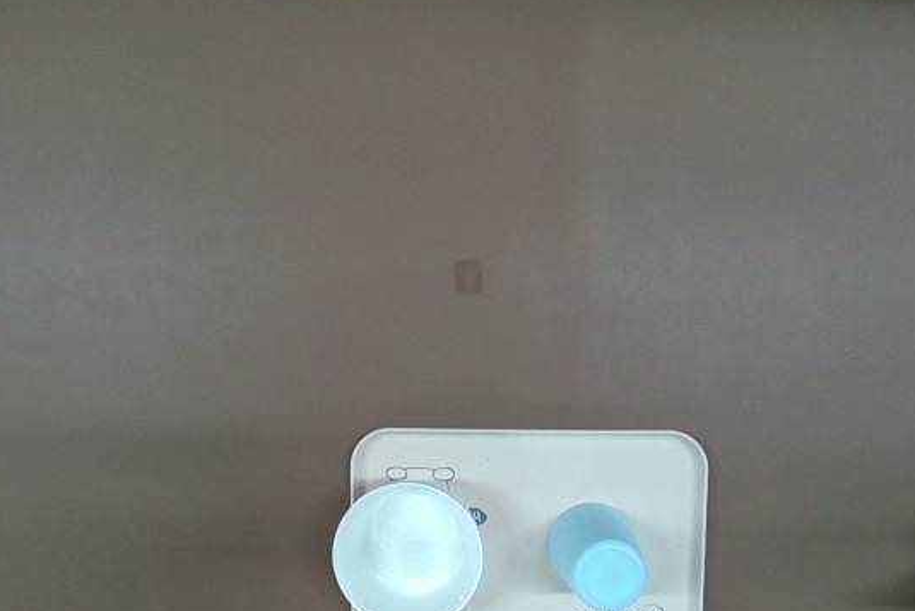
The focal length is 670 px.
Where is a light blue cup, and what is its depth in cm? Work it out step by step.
Location: (594, 550)
Edge pixels: (561, 576), (634, 539)
Size in the image = sqrt((634 - 561)**2 + (576 - 539)**2) = 82 px
Physical size ~ 6.4 cm
Distance = focal length * physical size / size in the image = 670 * 6.4 / 82 = 52.3 cm
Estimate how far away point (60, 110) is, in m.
0.56
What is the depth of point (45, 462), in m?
0.58
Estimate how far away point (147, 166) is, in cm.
56.5
